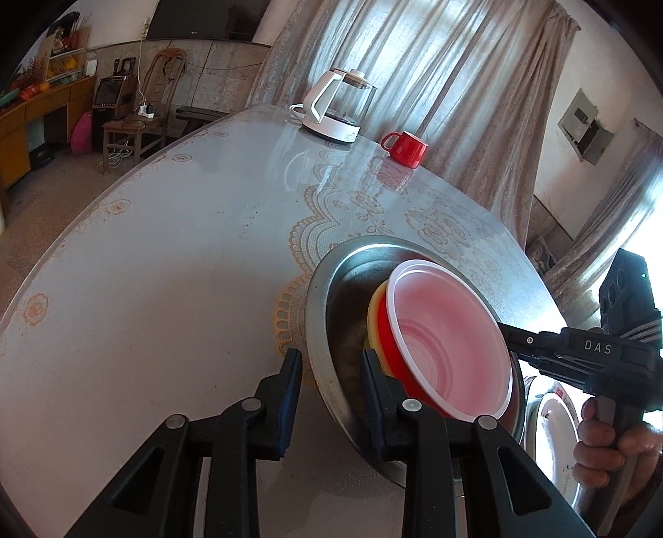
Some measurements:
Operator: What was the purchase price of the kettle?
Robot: The photo cannot show that.
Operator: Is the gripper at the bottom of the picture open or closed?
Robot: The gripper is open.
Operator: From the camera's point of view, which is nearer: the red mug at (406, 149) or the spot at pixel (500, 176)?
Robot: The red mug at (406, 149) is in front.
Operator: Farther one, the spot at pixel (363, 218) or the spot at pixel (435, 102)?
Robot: the spot at pixel (435, 102)
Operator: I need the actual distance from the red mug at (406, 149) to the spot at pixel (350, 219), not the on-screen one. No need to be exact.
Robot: Around 445mm, point to point.
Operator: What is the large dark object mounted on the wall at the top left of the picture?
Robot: A television screen.
